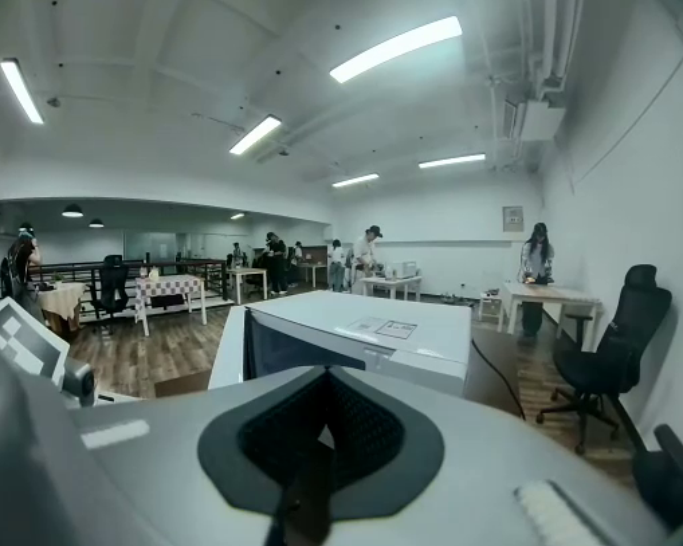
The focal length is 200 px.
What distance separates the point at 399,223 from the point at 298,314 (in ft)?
16.936

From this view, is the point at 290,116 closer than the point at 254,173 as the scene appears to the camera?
Yes

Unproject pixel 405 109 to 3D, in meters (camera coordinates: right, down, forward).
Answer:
(1.041, -2.563, 2.612)

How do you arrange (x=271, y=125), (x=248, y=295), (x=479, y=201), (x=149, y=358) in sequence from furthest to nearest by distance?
1. (x=248, y=295)
2. (x=479, y=201)
3. (x=271, y=125)
4. (x=149, y=358)

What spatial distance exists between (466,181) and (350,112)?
3.035 metres

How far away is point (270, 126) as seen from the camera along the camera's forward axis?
7.109 feet

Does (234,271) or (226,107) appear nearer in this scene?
(226,107)

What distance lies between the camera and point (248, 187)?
408.1 cm

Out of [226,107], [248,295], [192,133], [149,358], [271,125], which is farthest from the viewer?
[248,295]

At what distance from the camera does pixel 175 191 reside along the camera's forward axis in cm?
293.4

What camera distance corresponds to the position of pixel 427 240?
4734 mm

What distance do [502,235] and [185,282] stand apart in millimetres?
5947

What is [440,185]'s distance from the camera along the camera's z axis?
4394 millimetres

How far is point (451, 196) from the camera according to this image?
428.8cm

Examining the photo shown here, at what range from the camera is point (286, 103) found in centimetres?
257.3

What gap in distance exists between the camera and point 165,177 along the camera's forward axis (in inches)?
108.49

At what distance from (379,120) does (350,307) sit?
3718 mm

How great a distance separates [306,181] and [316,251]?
2.093m

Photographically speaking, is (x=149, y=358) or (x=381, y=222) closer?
(x=149, y=358)

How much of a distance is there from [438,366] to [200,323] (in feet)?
11.767

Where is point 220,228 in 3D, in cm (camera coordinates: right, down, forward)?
(-348.9, -128.4, 524.8)

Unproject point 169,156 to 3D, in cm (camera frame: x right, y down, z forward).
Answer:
(-315.3, -216.8, 271.1)

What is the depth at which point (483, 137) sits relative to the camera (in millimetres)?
2914
